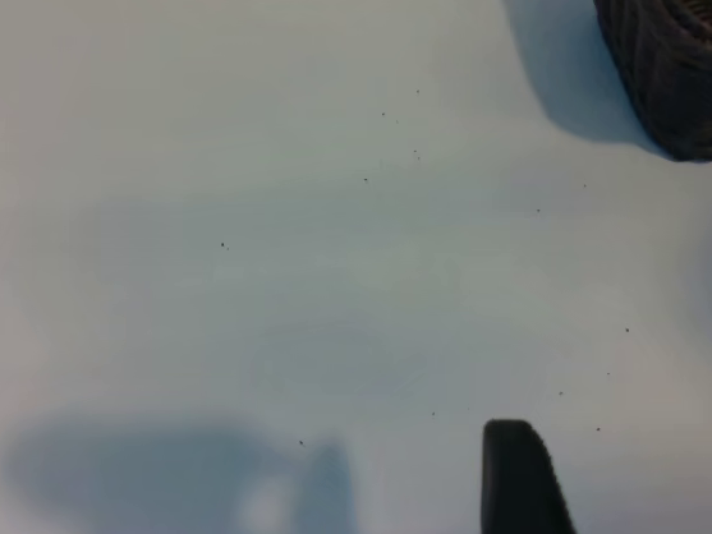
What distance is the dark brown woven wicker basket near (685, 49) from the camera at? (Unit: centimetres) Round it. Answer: 36 cm
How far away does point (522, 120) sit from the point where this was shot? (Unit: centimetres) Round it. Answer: 46 cm
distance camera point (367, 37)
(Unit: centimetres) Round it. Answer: 50 cm
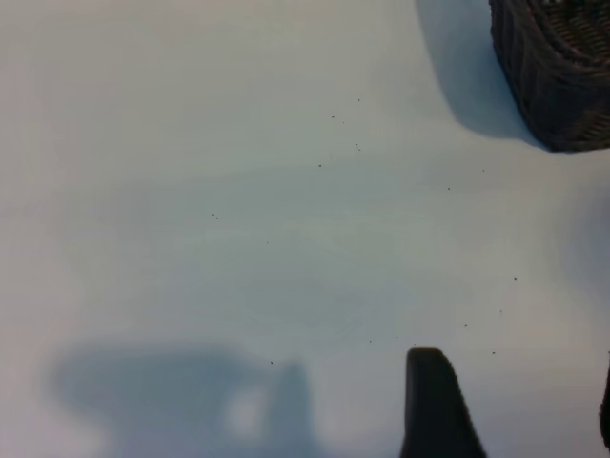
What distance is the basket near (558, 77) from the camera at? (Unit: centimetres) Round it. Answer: 37 cm
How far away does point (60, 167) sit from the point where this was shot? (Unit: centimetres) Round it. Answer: 44 cm
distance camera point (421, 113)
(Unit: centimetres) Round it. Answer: 47 cm
